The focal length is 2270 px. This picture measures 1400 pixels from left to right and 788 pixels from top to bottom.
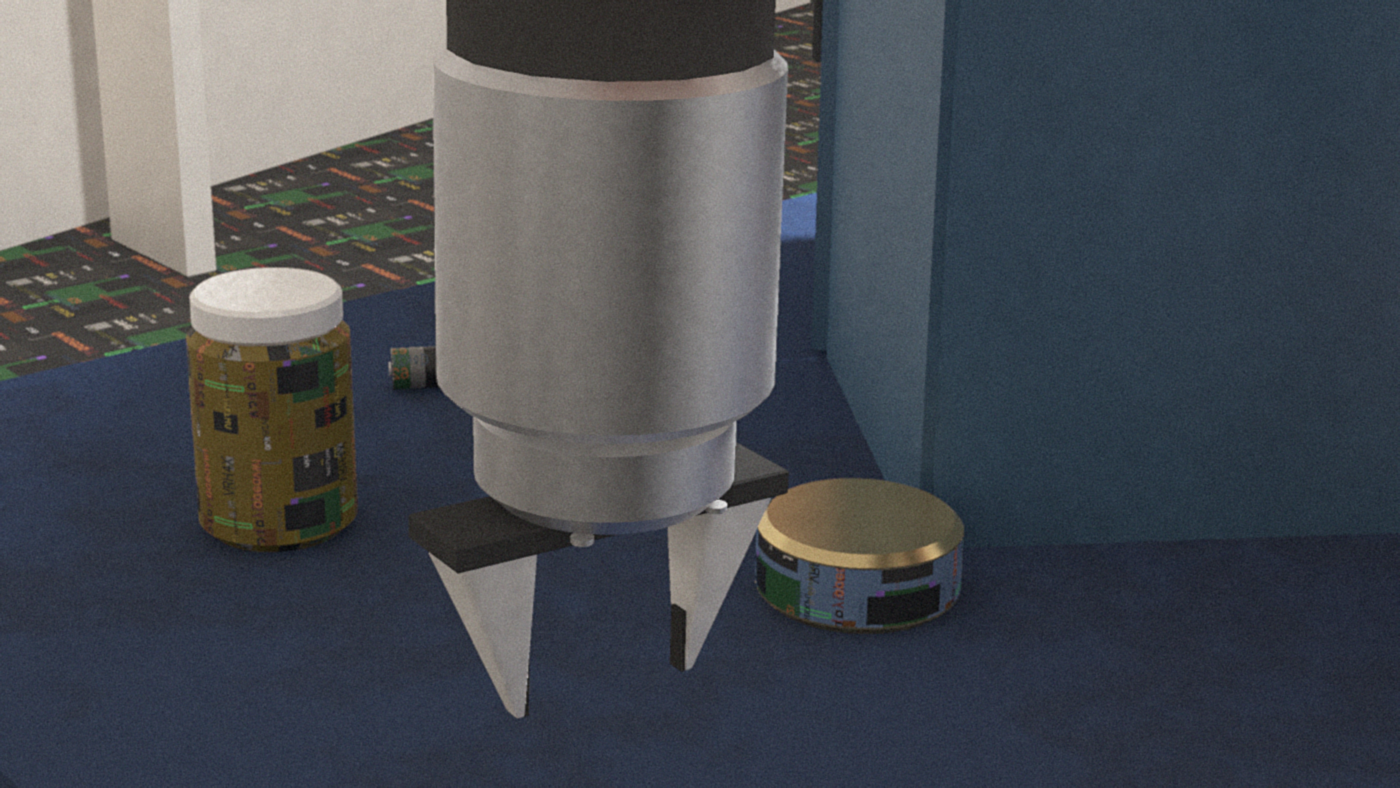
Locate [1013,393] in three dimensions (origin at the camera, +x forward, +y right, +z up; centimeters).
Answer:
(96.3, 13.3, 0.0)

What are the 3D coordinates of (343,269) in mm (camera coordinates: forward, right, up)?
(3997, -629, 220)

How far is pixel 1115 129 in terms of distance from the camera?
0.926 meters

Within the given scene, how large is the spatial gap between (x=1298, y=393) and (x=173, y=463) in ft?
1.683

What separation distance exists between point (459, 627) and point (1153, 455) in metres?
0.309

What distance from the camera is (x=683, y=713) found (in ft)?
2.772

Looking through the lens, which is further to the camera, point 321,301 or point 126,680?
point 321,301

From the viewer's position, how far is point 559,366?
450mm

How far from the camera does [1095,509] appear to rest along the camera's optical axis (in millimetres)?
987

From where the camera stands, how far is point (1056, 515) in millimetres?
986

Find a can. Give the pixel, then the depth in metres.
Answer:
[859,556], 0.895 metres

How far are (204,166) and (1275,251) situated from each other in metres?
3.159

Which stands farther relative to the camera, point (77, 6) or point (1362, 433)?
point (77, 6)

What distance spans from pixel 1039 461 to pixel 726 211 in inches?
21.67

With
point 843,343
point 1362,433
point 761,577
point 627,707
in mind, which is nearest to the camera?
point 627,707

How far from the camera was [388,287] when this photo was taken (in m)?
3.907

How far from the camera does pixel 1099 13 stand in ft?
2.978

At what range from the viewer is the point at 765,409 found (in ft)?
3.733
